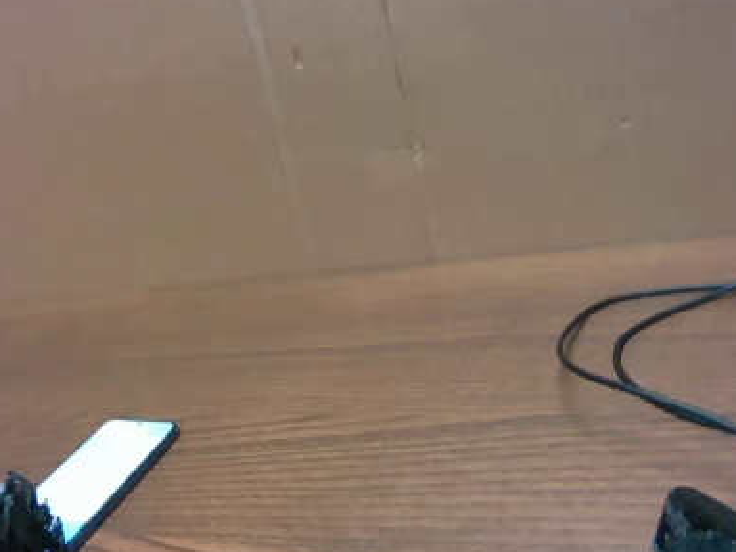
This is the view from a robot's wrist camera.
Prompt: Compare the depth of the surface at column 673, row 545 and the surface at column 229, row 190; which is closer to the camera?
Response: Should be the surface at column 673, row 545.

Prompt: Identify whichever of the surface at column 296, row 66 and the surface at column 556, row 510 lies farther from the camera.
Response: I think the surface at column 296, row 66.

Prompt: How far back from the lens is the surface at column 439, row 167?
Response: It's about 24.2 inches away.

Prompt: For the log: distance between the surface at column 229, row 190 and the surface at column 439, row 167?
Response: ~9.4 inches

